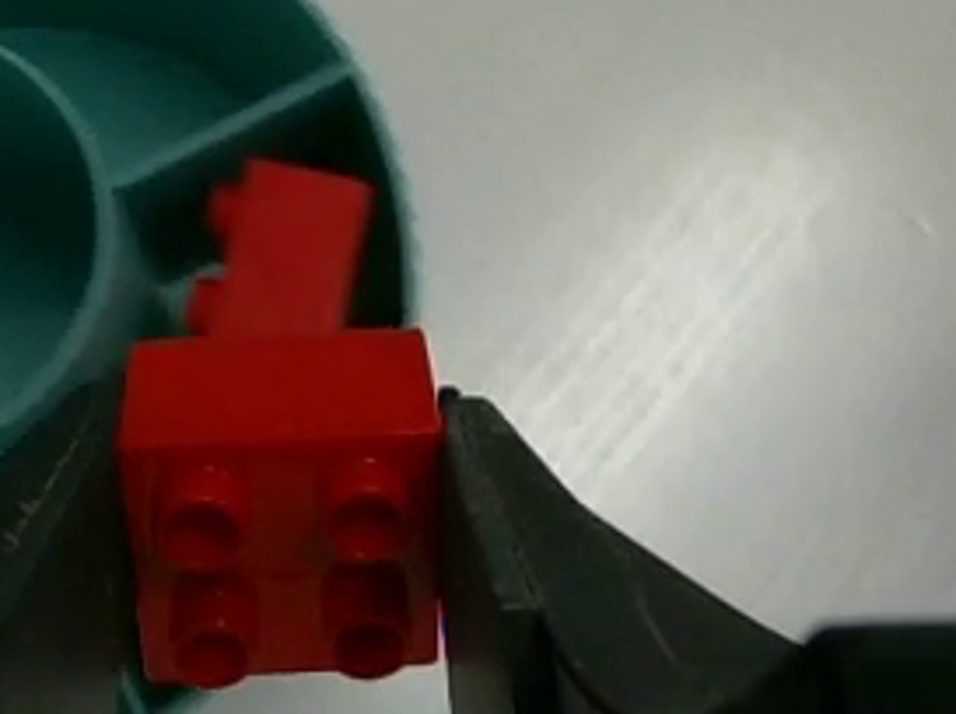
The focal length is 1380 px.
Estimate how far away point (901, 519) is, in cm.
29.3
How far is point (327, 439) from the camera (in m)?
0.129
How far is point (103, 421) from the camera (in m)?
0.131
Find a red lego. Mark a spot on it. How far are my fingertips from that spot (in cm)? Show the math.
Where the fingertips would meet: pixel (287, 424), depth ≈ 14.9 cm
Red lego: pixel (278, 460), depth ≈ 13.0 cm
Forward = object depth - fingertip depth = 13.0 - 14.9 = -1.9 cm
Right of the fingertips ≈ 0.0 cm
Down from the fingertips ≈ 0.1 cm
Straight-line distance = √(forward² + right² + down²) = √((-1.9)² + 0.0² + 0.1²) = 1.9 cm
